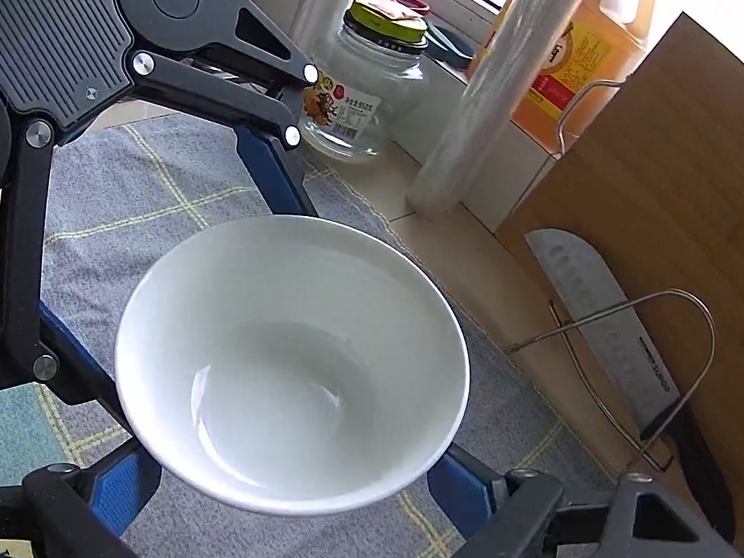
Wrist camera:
the plain white bowl - width ... 97 mm
measured depth of the plain white bowl ... 172 mm
farther item, the bamboo cutting board vs the oil jug ... the oil jug
